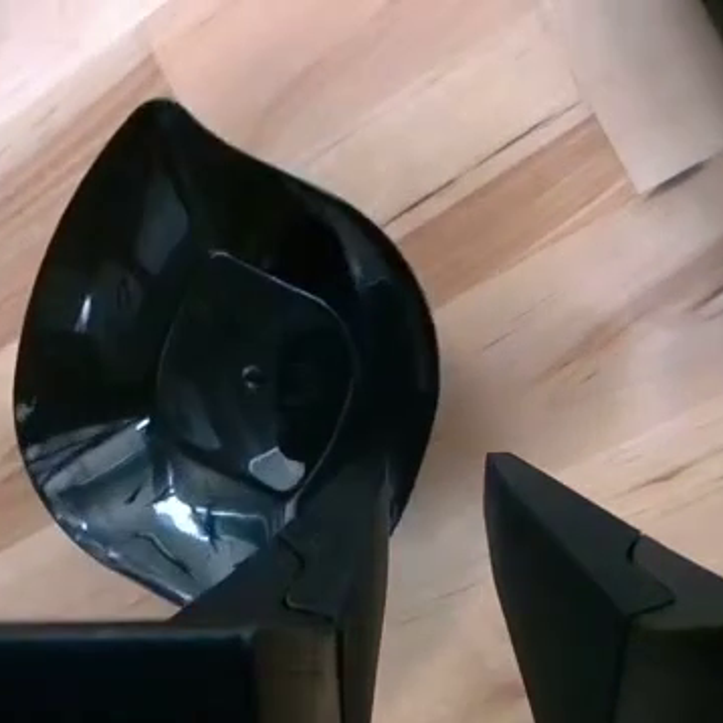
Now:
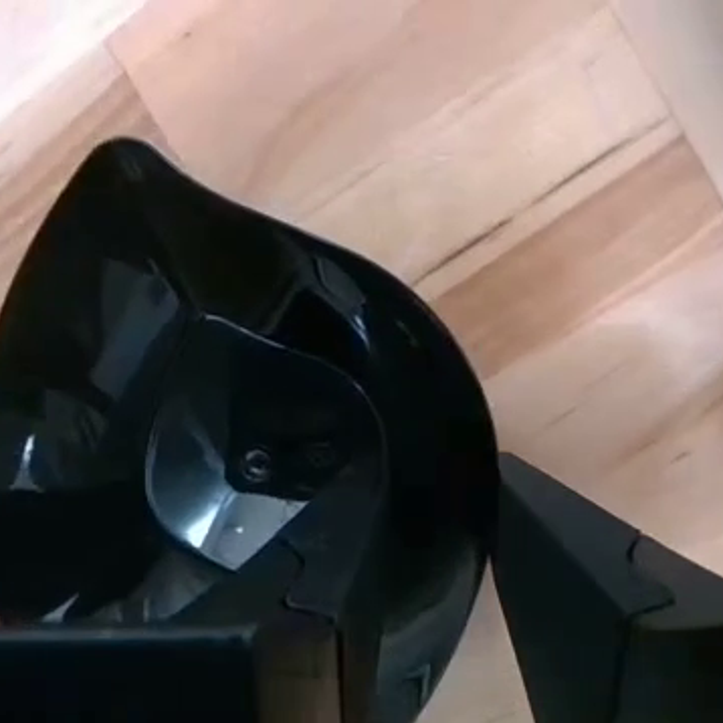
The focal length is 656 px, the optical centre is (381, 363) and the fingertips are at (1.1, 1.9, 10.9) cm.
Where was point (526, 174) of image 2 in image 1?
[471, 142]
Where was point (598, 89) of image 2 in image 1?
[528, 76]
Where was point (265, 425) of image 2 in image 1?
[259, 346]
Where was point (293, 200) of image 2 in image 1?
[286, 158]
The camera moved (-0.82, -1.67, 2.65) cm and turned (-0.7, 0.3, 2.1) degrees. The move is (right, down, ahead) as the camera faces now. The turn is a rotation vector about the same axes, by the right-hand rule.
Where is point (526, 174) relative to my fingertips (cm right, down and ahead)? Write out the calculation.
Same point in image 1: (471, 142)
Lens distortion: small
Corrected for the turn = (471, 142) rotated by (0.7, -0.3, -2.1) degrees = (460, 130)
Disparity in x = 460 - 526 = -66 px
Pixels from centre = 460 - 381 = 79 px
Depth = (focal length · move right - pixels from centre · move ahead) / disparity = (656 · (-0.82) - 79 · 2.65) / (-66) = (-537.92 - 209.35) / (-66) = -747.27 / (-66) = 11.3 cm
Right of the camera = (x - centre x) · depth / focal length = (526 - 381) · 11.3 / 656 = 2.5 cm
Down from the camera = (y - centre y) · depth / focal length = (174 - 363) · 11.3 / 656 = -3.3 cm
From the fingertips = (right, down, depth) - fingertips = (2.5, -3.3, 11.3) - (1.1, 1.9, 10.9) = (1.4, -5.2, 0.4) cm
Is that point where the fingertips would close? no
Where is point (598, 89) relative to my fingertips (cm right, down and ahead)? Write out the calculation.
Same point in image 1: (528, 76)
Lens distortion: small
Corrected for the turn = (528, 76) rotated by (0.7, -0.3, -2.1) degrees = (514, 62)
Disparity in x = 514 - 598 = -84 px
Pixels from centre = 514 - 381 = 133 px
Depth = (focal length · move right - pixels from centre · move ahead) / disparity = (656 · (-0.82) - 133 · 2.65) / (-84) = (-537.92 - 352.45) / (-84) = -890.37 / (-84) = 10.6 cm
Right of the camera = (x - centre x) · depth / focal length = (598 - 381) · 10.6 / 656 = 3.5 cm
Down from the camera = (y - centre y) · depth / focal length = (89 - 363) · 10.6 / 656 = -4.4 cm
From the fingertips = (right, down, depth) - fingertips = (3.5, -4.4, 10.6) - (1.1, 1.9, 10.9) = (2.4, -6.3, -0.3) cm
Is that point where the fingertips would close? no
